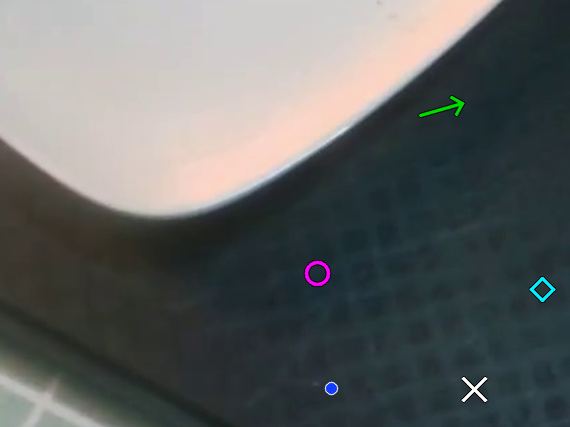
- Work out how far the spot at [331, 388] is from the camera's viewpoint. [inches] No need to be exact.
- 14 in
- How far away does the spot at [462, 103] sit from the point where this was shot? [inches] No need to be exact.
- 15 in
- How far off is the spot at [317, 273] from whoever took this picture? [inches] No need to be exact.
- 14 in
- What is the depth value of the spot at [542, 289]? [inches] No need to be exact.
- 14 in
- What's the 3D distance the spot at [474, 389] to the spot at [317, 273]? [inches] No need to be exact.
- 2 in
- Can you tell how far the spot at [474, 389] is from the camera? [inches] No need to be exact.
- 14 in
